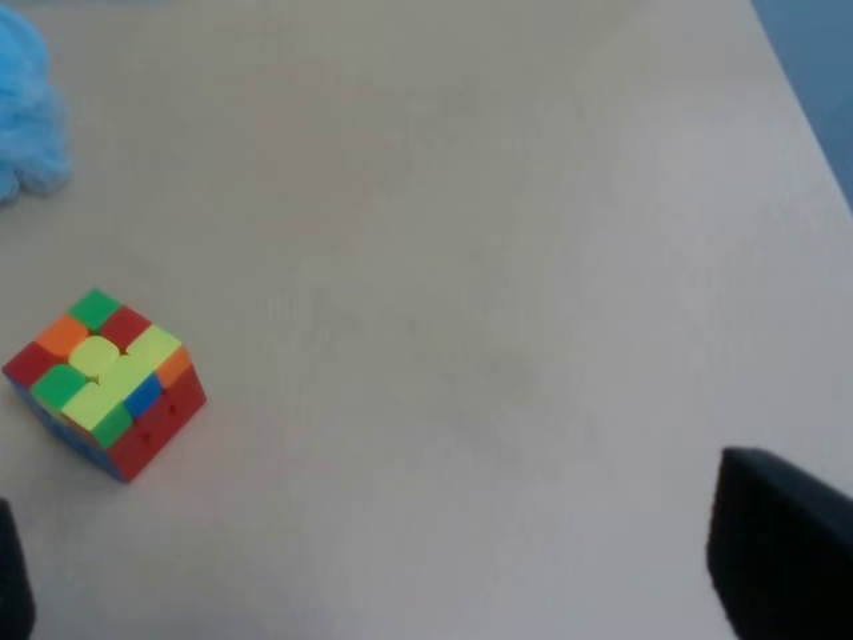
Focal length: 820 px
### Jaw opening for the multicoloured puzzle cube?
I'd put it at 7.3 centimetres.

